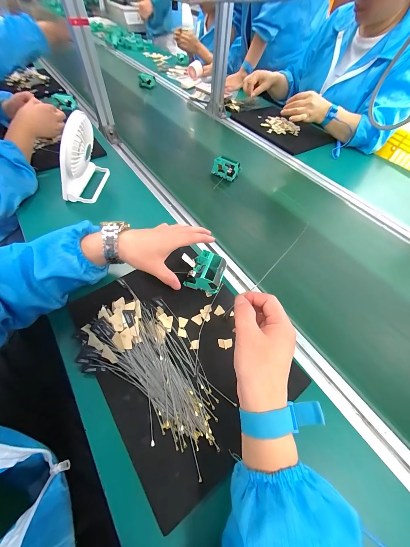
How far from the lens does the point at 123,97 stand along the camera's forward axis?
1.098m

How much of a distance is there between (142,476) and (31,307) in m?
0.266

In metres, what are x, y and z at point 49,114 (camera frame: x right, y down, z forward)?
(-0.434, -0.443, 0.598)

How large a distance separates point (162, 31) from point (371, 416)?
8.832 feet

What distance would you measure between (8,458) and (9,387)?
25.9cm

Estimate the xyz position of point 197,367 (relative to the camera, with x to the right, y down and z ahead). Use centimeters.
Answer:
(-1.1, 13.5, 30.8)

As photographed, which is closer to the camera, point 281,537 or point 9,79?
point 281,537

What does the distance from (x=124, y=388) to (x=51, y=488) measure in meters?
0.118

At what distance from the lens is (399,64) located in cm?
63.5

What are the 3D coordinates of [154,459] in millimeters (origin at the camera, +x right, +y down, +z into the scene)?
(-60, 221, 254)

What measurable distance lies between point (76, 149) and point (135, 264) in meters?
0.312

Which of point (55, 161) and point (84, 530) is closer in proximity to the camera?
point (84, 530)

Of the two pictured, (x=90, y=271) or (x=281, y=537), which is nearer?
(x=281, y=537)

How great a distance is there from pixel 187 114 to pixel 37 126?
590 mm

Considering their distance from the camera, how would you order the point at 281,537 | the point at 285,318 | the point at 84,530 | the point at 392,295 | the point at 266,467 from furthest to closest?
1. the point at 392,295
2. the point at 84,530
3. the point at 285,318
4. the point at 266,467
5. the point at 281,537

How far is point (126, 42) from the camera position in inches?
58.67

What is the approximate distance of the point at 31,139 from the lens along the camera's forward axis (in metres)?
0.622

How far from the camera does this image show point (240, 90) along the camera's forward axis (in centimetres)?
102.6

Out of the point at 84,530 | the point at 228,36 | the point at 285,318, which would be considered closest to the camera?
the point at 285,318

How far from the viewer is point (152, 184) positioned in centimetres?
60.6

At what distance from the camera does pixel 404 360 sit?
360mm

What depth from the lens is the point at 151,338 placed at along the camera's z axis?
1.063 ft

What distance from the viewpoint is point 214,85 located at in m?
0.853
